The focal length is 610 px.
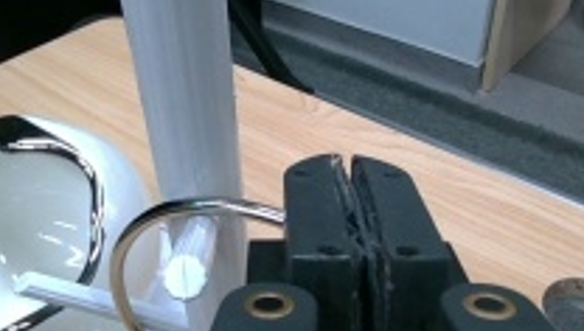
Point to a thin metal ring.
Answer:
[153,253]

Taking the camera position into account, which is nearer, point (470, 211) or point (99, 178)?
point (99, 178)

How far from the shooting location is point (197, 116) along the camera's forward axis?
12.4cm

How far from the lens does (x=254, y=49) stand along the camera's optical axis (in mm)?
1695

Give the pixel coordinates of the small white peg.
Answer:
(99, 304)

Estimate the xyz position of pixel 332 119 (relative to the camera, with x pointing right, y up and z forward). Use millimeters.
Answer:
(34, 39, 509)

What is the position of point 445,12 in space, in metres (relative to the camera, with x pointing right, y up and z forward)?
(0.393, 0.394, 1.572)

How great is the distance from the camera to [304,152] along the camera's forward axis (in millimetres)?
473

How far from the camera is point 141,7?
0.110 metres

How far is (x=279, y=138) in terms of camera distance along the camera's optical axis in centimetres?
48.9

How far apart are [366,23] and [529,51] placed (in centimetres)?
48.4

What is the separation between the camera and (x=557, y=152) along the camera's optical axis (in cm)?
141.6

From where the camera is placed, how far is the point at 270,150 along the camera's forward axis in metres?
0.479

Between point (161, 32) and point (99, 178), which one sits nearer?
point (161, 32)

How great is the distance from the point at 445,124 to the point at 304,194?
57.92 inches

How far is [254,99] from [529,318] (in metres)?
0.477

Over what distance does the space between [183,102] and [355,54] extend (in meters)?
1.704

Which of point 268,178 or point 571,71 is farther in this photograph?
point 571,71

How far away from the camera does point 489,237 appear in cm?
39.9
